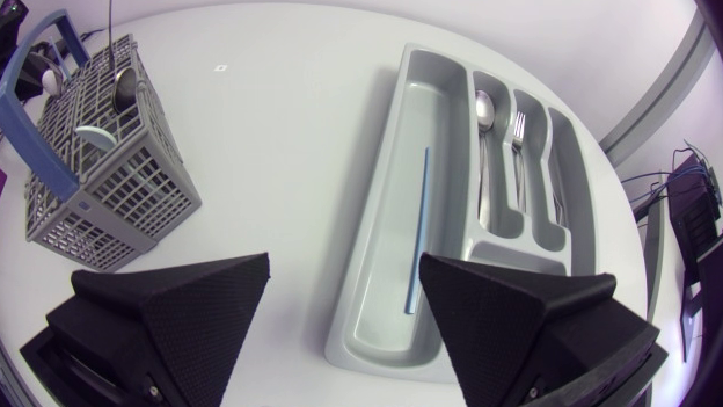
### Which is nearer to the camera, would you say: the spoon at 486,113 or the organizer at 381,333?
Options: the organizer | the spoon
the organizer

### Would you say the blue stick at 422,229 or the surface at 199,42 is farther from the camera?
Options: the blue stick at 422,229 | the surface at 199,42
the surface at 199,42

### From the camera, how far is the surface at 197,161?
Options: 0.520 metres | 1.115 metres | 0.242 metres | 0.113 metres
0.242 metres

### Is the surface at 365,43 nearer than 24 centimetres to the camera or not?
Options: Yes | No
No

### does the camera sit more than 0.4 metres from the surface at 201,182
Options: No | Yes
No

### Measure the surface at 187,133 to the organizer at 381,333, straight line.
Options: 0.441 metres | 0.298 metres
0.298 metres

